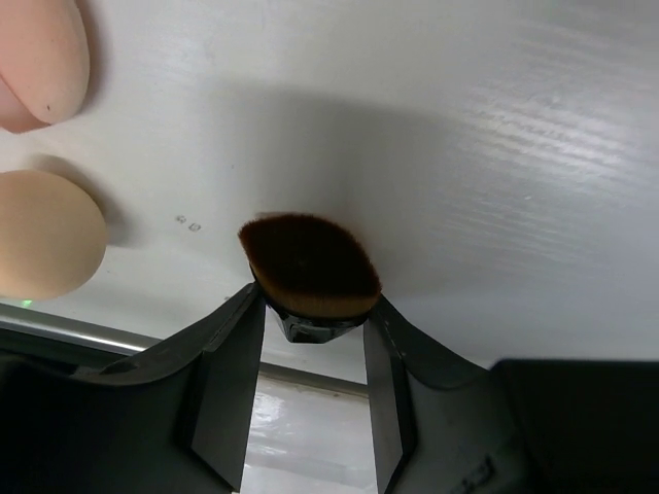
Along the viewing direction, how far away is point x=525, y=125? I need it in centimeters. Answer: 9.9 centimeters, roughly.
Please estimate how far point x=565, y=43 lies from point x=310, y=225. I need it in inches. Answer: Roughly 3.1 inches in a straight line.
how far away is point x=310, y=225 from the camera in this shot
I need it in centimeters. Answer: About 12.9 centimeters from the camera.
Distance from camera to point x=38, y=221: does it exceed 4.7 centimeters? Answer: Yes
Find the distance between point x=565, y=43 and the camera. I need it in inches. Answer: I'd say 3.4 inches.
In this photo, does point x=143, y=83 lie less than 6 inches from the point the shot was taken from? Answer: Yes
